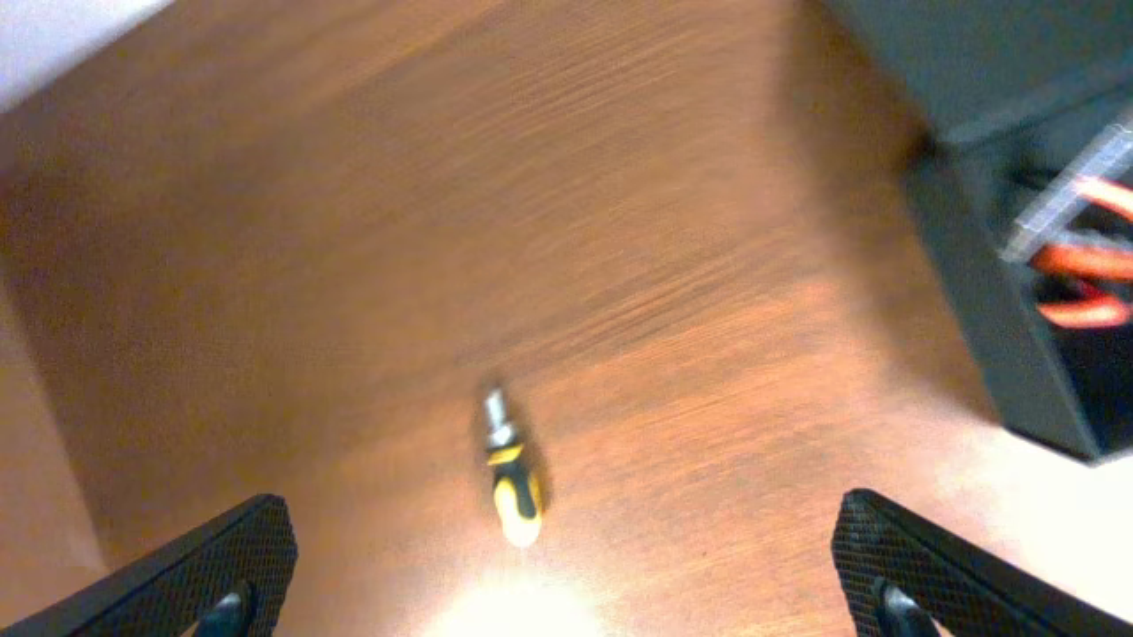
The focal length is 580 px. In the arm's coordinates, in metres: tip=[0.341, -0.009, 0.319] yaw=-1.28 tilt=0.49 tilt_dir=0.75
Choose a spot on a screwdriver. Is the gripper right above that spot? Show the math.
Screwdriver: pixel (514, 478)
Going straight down, the gripper lands at: (668, 357)
Error right in the image ≈ -0.107 m
Error up in the image ≈ -0.089 m
Image right, in the arm's axes = (cos(yaw), sin(yaw)) = (cos(-1.28), sin(-1.28)) = (0.287, -0.958)
Image up, in the arm's axes = (-sin(yaw), cos(yaw)) = (0.958, 0.287)
Move = error right × image right + error up × image up = -0.107 × (0.287, -0.958) + (-0.089) × (0.958, 0.287) = (-0.116, 0.077) m
Goal = tip + move = (0.341, -0.009) + (-0.116, 0.077) = (0.225, 0.068) m
Length of the move = √((-0.116)² + 0.077²) = 0.139 m
Lined up (within 0.02 m)? 0.139 ≥ 0.02, so no
